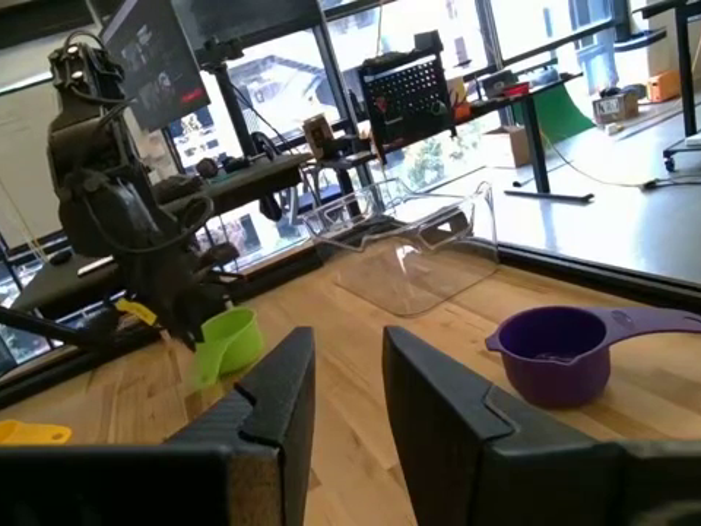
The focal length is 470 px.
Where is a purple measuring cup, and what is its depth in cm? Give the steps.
Location: (554, 341)
Endpoints: (602, 309), (602, 392)
Apparent size = 392 - 309 = 83 px
True size ~ 6.0 cm
Depth = focal length * true size / apparent size = 470 * 6.0 / 83 = 34.0 cm
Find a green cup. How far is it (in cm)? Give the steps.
Location: (230, 351)
Endpoints: (196, 359), (258, 327)
Apparent size = sqrt((258 - 196)**2 + (359 - 327)**2) = 70 px
True size ~ 8.1 cm
Depth = focal length * true size / apparent size = 470 * 8.1 / 70 = 54.4 cm
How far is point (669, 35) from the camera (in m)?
3.863
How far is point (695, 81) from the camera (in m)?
3.732
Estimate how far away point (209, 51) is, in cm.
140.1
